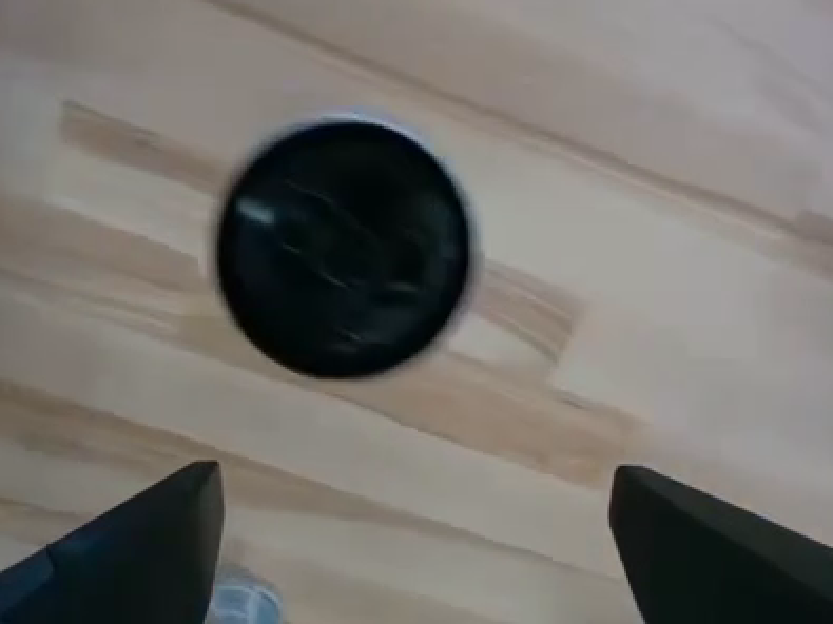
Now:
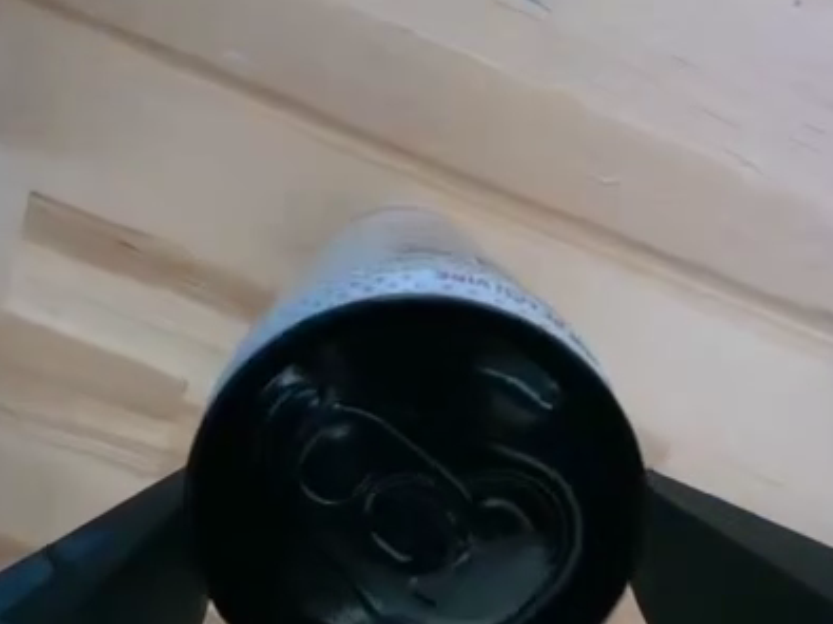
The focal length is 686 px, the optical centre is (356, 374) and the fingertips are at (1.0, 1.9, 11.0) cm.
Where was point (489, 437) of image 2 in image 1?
[398, 222]
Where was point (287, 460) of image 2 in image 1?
[270, 224]
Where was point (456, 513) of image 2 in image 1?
[377, 261]
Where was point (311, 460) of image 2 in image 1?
[285, 225]
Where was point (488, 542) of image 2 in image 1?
[395, 282]
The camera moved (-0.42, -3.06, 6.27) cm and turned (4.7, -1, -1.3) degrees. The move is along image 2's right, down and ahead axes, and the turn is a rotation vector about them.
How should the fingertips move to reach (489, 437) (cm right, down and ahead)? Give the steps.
Same point in image 1: (398, 222)
Lens distortion: small
Corrected for the turn = (398, 222) rotated by (-4.7, 1, 1.3) degrees = (412, 281)
Parallax in y = 281 - 437 = -156 px
Pixels from centre = 281 - 374 = -93 px
Depth = (focal length × move down - pixels from centre × move ahead) / parallax = (686 × (-3.06) - (-93) × 6.27) / (-156) = (-2099.16 - (-583.11)) / (-156) = -1516.05 / (-156) = 9.7 cm
Right of the camera = (x - centre x) × depth / focal length = (489 - 356) × 9.7 / 686 = 1.9 cm
Down from the camera = (y - centre y) × depth / focal length = (437 - 374) × 9.7 / 686 = 0.9 cm
From the fingertips = (right, down, depth) - fingertips = (1.9, 0.9, 9.7) - (1.0, 1.9, 11.0) = (0.9, -1.0, -1.3) cm
Between the fingers? maybe
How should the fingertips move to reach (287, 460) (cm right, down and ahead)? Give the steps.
Same point in image 1: (270, 224)
Lens distortion: small
Corrected for the turn = (270, 224) rotated by (-4.7, 1, 1.3) degrees = (286, 281)
Parallax in y = 281 - 460 = -179 px
Pixels from centre = 281 - 374 = -93 px
Depth = (focal length × move down - pixels from centre × move ahead) / parallax = (686 × (-3.06) - (-93) × 6.27) / (-179) = (-2099.16 - (-583.11)) / (-179) = -1516.05 / (-179) = 8.5 cm
Right of the camera = (x - centre x) × depth / focal length = (287 - 356) × 8.5 / 686 = -0.9 cm
Down from the camera = (y - centre y) × depth / focal length = (460 - 374) × 8.5 / 686 = 1.1 cm
From the fingertips = (right, down, depth) - fingertips = (-0.9, 1.1, 8.5) - (1.0, 1.9, 11.0) = (-1.9, -0.8, -2.5) cm
Between the fingers? maybe
